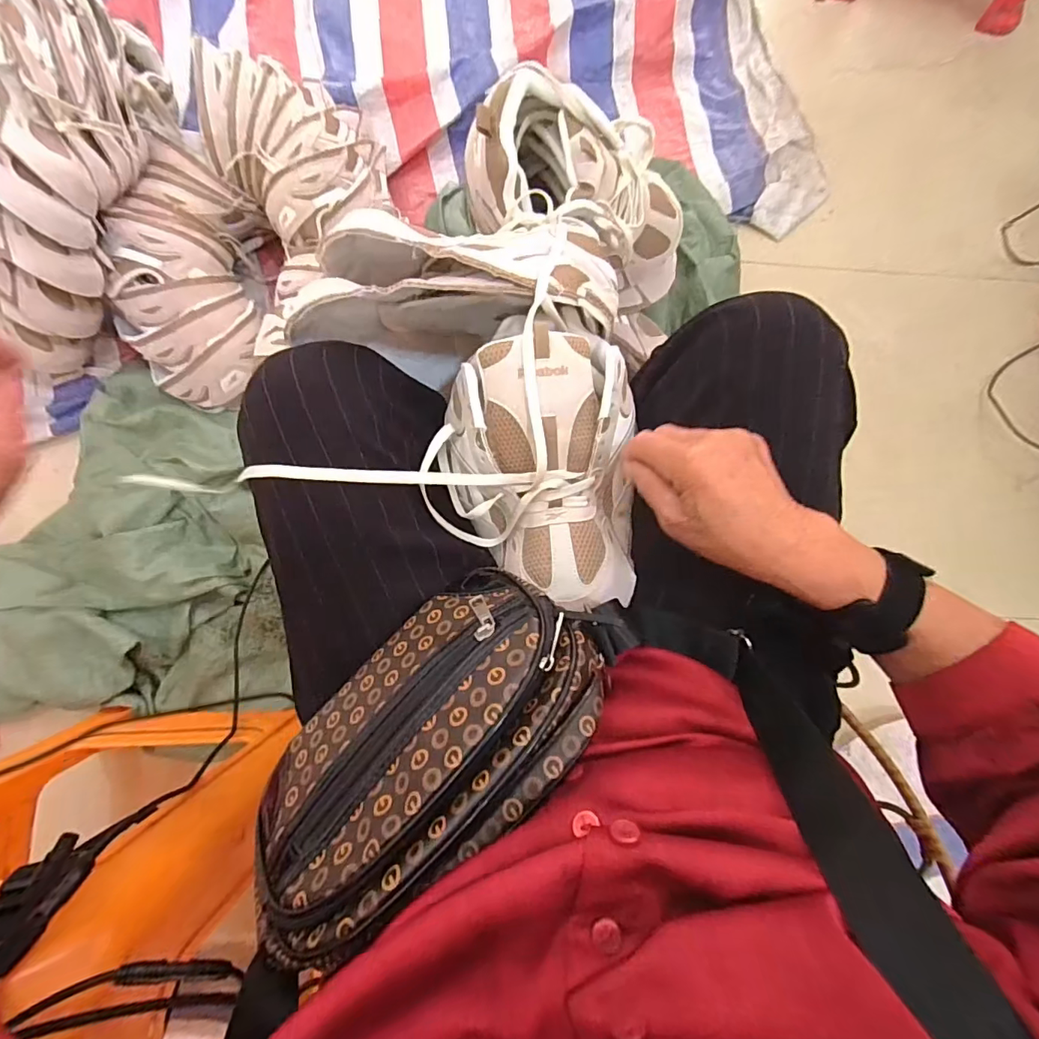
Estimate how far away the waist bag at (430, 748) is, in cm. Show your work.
Edge pixels: (585, 623), (262, 949)
True size ≈ 27.3 cm
Apparent size = √((585 - 262)² + (949 - 623)²) = 459 px
Focal length ≈ 500 px
Depth = focal length × true size / apparent size = 500 × 27.3 / 459 = 29.7 cm
